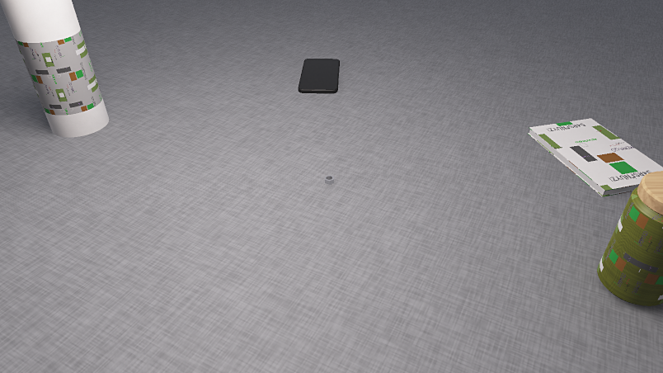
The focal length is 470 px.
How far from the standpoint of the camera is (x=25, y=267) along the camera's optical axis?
54.6cm

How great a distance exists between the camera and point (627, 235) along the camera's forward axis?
46.5 centimetres

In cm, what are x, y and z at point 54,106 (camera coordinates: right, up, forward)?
(-42.6, 12.4, 74.3)

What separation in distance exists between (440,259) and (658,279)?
0.215 meters

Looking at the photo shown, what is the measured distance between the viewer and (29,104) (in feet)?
2.856

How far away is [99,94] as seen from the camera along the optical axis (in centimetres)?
78.5

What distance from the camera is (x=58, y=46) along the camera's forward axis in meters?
0.697

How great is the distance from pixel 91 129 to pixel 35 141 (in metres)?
0.084

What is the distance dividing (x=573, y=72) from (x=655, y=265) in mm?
647

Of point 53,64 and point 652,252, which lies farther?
point 53,64

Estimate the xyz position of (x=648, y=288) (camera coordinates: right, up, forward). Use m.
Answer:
(0.320, -0.103, 0.471)

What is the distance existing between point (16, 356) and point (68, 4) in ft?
1.614

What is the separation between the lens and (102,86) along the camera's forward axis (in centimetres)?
93.2

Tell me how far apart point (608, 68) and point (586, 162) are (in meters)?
0.432

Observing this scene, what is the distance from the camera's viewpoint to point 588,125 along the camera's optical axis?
0.778 m

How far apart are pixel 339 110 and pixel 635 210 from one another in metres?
0.512

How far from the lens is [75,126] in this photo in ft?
2.517

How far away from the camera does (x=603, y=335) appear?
18.28 inches

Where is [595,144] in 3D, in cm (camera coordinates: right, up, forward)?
(41.3, 6.5, 73.0)
